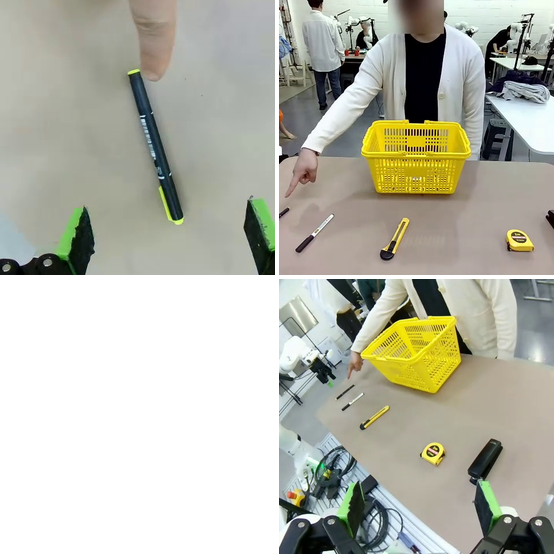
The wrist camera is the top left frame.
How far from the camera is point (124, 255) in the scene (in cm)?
24.9

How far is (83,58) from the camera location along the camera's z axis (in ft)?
0.672

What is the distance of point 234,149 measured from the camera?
225 mm

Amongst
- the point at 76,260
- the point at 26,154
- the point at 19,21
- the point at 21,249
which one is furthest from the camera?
the point at 21,249

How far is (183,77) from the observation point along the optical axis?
210 millimetres

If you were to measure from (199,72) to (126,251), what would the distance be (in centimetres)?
17.1

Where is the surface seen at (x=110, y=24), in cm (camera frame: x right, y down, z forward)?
(-2.1, -8.4, 19.9)

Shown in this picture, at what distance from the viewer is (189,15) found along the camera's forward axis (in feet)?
0.649

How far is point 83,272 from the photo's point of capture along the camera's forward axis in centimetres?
11.6

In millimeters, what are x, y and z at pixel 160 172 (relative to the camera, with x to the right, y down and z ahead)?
(18, 28, 219)

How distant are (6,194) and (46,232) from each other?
0.050 m

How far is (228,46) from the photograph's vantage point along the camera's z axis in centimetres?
20.4

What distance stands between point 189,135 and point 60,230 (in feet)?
0.469

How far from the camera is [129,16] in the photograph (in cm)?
19.8

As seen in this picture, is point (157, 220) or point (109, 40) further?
point (157, 220)

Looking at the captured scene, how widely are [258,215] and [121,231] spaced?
150mm

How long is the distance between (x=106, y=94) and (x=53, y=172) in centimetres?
7.9

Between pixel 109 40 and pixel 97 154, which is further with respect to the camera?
pixel 97 154

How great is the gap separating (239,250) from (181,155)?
0.122m

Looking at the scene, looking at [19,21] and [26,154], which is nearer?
[19,21]

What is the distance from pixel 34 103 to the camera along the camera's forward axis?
212mm

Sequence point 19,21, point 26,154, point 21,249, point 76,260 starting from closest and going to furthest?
point 76,260, point 19,21, point 26,154, point 21,249

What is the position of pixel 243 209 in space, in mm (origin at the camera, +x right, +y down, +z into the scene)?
(97, 68, 241)
